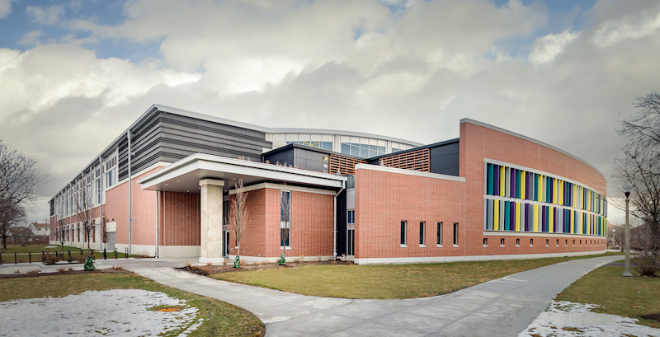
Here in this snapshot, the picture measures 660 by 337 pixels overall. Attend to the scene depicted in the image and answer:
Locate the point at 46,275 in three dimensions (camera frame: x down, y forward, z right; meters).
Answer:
(5.35, 18.69, -14.13)

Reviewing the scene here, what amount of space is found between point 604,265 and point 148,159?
1528 inches

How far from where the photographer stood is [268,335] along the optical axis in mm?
8414

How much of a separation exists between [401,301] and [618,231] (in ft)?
293

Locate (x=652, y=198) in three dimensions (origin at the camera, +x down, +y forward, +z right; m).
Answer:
(1.55, 19.52, 16.81)

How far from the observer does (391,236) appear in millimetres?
26578

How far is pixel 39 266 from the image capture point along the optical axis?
23641 mm

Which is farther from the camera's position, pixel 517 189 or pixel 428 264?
pixel 517 189

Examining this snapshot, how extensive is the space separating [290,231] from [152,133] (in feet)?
55.3

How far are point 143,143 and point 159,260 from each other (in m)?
13.1

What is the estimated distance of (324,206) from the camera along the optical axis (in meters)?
29.8

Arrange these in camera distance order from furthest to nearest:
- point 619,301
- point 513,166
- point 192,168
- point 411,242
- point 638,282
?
point 513,166 → point 411,242 → point 192,168 → point 638,282 → point 619,301

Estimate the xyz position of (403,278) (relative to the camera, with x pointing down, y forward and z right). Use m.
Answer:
(5.28, 17.89, 3.52)

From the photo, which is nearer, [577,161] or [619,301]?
[619,301]

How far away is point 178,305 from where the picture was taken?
11258mm

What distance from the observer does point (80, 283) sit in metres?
15.9

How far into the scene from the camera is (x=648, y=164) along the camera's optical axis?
1784 centimetres

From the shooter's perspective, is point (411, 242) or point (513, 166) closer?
point (411, 242)

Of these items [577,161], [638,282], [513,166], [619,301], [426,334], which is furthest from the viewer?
[577,161]

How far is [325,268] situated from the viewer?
22641 mm

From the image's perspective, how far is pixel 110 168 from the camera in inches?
1889

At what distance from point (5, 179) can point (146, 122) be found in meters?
11.4

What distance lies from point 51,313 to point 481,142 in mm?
31127
